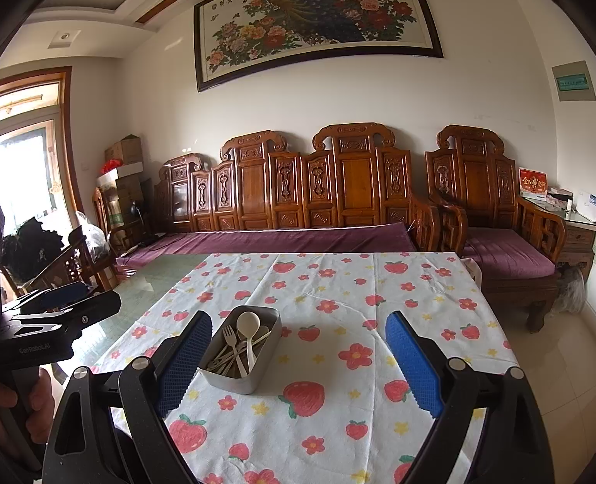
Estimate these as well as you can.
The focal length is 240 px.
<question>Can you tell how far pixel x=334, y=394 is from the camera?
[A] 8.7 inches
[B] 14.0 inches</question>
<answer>B</answer>
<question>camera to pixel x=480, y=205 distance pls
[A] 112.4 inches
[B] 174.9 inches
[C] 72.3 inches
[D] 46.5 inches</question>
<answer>D</answer>
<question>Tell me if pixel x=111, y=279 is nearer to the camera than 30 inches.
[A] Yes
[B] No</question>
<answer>B</answer>
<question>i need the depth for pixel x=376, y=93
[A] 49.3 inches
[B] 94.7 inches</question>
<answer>A</answer>
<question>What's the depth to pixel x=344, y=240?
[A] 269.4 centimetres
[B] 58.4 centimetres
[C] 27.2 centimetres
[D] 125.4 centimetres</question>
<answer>D</answer>
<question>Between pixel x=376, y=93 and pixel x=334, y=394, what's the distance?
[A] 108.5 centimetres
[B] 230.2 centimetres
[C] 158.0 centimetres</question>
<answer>C</answer>
